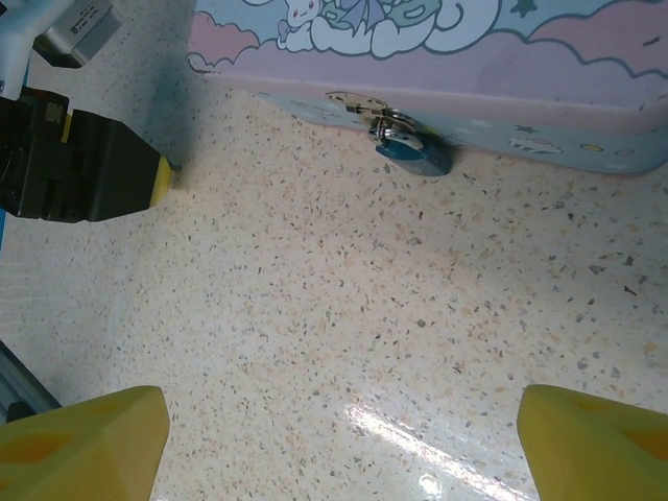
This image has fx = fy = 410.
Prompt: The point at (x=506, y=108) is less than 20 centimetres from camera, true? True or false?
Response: True

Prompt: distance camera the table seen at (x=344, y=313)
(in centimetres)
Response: 20 centimetres

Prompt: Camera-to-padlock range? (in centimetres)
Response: 16 centimetres

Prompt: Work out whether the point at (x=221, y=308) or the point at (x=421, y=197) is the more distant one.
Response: The point at (x=221, y=308)

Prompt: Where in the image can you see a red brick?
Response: No red brick in view, so I can't say.

